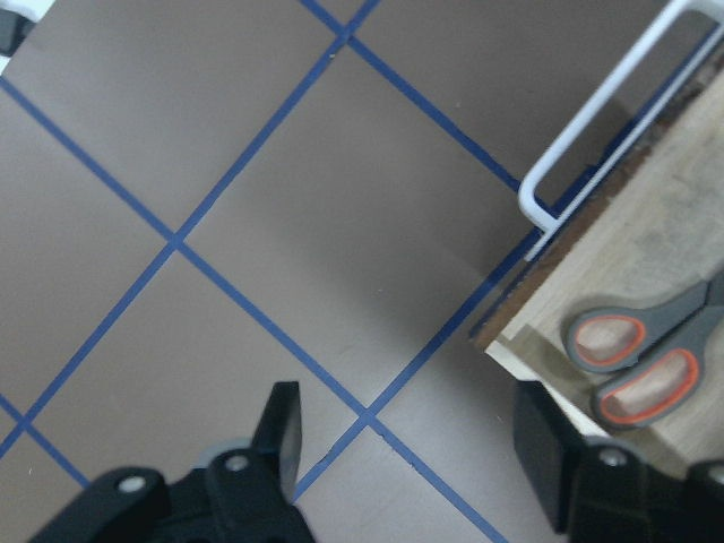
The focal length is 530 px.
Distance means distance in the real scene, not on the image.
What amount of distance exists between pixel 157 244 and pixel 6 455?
0.841 feet

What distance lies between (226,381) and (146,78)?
10.66 inches

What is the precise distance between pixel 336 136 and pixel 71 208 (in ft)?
0.80

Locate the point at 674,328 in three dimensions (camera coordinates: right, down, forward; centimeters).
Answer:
(19.1, 3.7, 33.3)

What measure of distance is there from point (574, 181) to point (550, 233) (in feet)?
0.31

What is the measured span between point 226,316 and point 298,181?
0.438 feet

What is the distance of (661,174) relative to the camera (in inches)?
12.31

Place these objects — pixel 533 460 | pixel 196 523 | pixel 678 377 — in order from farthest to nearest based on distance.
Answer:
pixel 678 377, pixel 533 460, pixel 196 523

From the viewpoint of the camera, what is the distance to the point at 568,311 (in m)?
0.33

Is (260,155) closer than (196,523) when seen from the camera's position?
No

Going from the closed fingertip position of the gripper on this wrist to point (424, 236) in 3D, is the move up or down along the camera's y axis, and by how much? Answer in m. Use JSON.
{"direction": "up", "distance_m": 0.066}

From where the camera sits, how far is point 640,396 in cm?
34.8

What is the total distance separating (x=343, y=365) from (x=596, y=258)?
9.04 inches

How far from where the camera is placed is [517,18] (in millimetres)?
417

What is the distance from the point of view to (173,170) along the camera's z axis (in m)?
0.46

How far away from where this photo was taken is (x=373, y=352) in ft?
1.49

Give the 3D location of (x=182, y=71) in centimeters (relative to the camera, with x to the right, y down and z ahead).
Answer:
(-15.9, -16.7, 44.6)

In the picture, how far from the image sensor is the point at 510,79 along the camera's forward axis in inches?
16.61

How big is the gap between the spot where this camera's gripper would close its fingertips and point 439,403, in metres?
0.31

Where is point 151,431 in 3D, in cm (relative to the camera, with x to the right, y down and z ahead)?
(-20.1, 14.7, 48.2)

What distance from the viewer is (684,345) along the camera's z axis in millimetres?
328

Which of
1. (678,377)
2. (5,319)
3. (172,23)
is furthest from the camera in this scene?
(5,319)

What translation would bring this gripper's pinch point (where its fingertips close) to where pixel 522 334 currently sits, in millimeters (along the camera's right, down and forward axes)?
(90, 5, 198)

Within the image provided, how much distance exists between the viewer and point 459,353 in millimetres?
448

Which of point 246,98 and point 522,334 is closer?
point 522,334

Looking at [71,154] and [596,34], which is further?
[71,154]

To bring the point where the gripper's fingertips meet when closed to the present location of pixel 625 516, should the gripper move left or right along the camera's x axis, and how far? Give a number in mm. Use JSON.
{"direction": "right", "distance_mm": 26}
